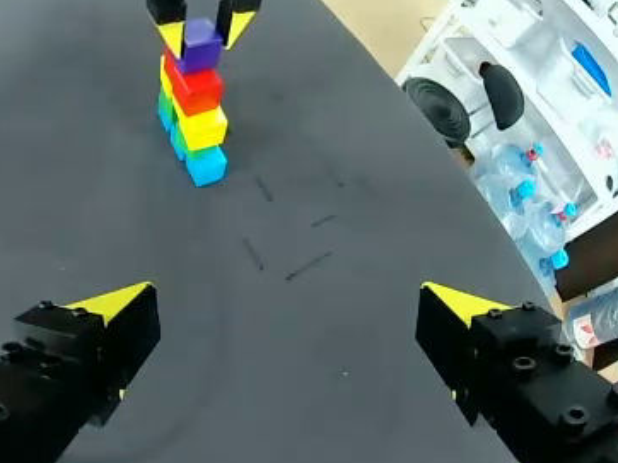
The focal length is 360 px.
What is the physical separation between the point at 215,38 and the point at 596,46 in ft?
5.880

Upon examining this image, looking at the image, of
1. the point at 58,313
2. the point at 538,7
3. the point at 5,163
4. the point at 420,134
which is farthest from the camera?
the point at 538,7

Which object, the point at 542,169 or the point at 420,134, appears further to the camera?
the point at 542,169

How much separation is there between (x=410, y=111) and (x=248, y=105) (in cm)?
25.0

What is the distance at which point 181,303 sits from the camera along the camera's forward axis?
0.966 ft

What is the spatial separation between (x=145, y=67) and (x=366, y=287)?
1.173ft

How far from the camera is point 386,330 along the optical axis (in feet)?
1.160

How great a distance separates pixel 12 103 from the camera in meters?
0.284

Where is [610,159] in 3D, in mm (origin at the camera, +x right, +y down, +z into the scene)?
(1346, -235, 1170)

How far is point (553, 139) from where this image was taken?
141.2cm

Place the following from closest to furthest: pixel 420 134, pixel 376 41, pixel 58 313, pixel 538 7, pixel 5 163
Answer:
pixel 58 313, pixel 5 163, pixel 420 134, pixel 538 7, pixel 376 41

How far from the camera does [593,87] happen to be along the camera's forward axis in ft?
3.115

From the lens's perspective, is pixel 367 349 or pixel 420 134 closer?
pixel 367 349

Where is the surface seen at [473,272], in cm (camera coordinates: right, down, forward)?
(20.8, 5.9, 42.6)

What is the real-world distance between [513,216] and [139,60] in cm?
113.9

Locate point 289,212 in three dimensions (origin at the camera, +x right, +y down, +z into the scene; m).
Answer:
(-0.020, -0.019, 0.367)

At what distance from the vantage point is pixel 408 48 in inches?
77.62

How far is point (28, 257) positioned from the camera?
0.819ft

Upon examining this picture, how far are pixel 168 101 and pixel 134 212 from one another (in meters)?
0.109

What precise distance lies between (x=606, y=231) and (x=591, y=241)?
103mm

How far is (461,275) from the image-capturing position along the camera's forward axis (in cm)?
41.8

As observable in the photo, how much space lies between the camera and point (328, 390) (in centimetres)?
30.9

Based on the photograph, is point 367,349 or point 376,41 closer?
point 367,349
